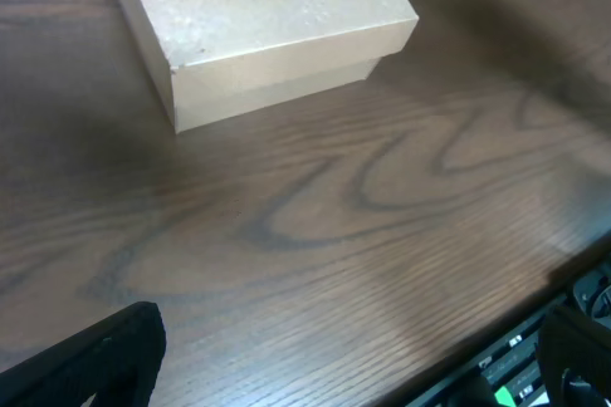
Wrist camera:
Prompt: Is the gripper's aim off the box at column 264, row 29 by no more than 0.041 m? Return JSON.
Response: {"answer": false}

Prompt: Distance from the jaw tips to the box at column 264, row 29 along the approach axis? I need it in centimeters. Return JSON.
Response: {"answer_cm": 21.0}

